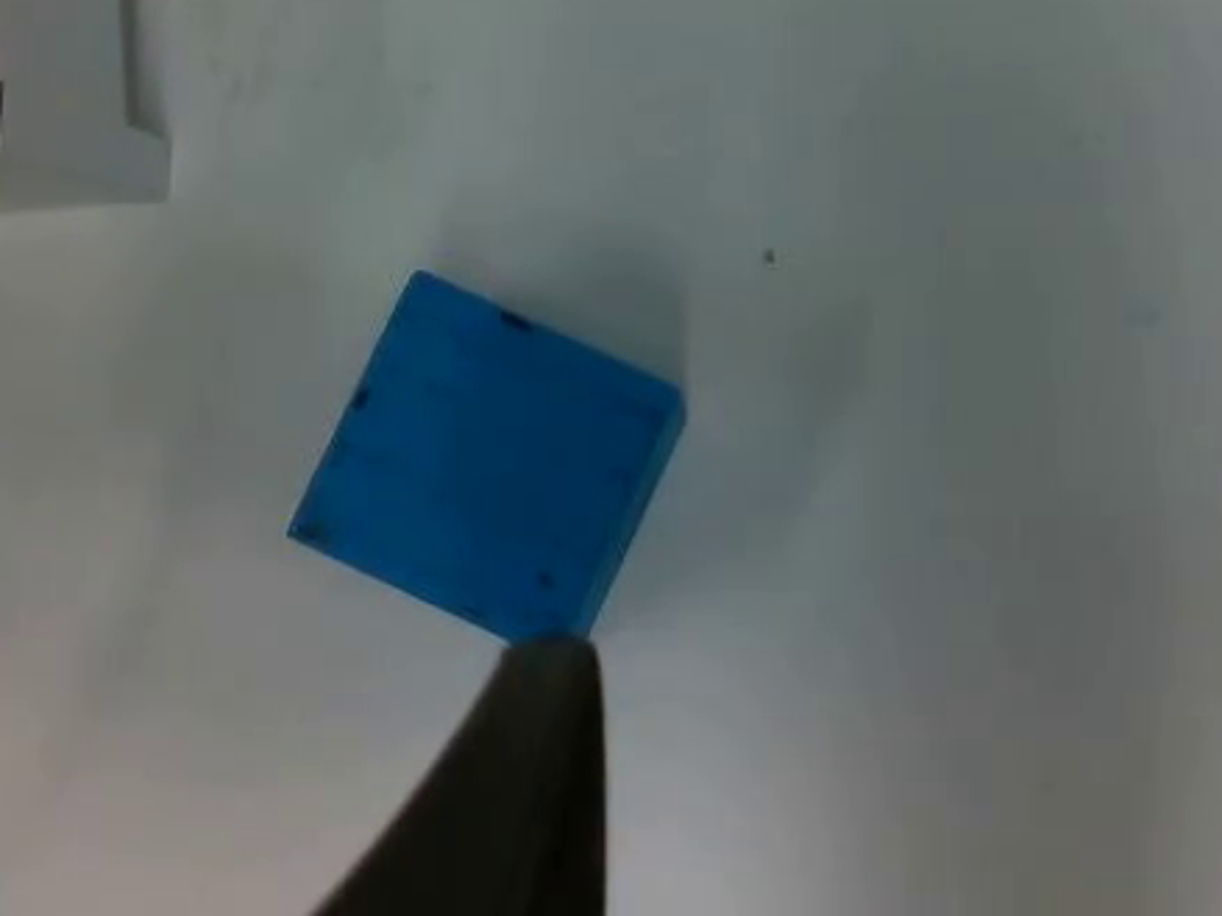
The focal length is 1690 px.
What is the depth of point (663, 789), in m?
0.32
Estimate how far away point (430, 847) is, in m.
0.09
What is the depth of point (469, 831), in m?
0.09
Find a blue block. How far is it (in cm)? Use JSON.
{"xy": [496, 458], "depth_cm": 28.0}
